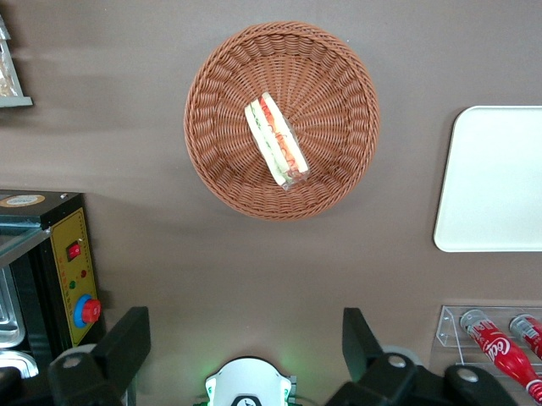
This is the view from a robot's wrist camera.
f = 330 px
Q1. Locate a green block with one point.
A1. I don't see any green block in this image.

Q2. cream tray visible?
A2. yes

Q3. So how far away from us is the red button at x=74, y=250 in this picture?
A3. 55.0 cm

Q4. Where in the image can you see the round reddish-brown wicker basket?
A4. x=212, y=152

